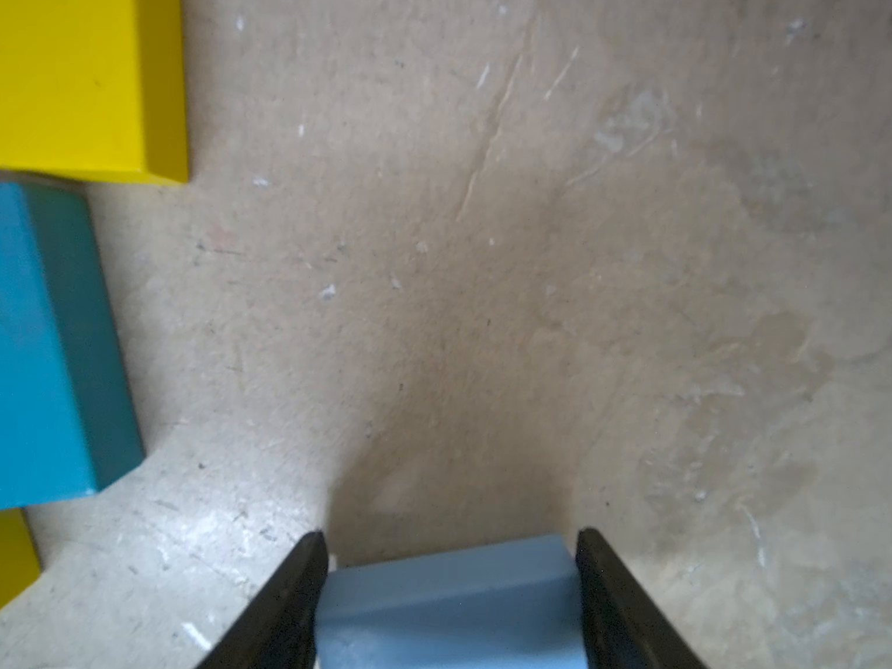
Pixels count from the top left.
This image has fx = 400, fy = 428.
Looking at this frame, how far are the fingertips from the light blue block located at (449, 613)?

13mm

